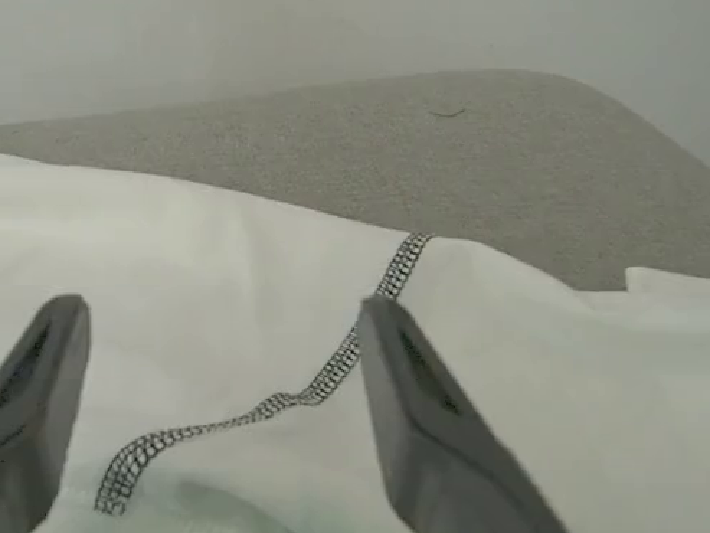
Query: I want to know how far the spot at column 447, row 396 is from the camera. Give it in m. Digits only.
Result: 0.092
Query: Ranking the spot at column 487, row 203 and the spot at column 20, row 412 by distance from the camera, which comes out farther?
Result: spot at column 487, row 203
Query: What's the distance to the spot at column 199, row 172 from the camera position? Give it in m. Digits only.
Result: 0.325
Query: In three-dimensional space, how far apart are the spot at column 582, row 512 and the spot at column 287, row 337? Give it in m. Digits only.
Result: 0.095
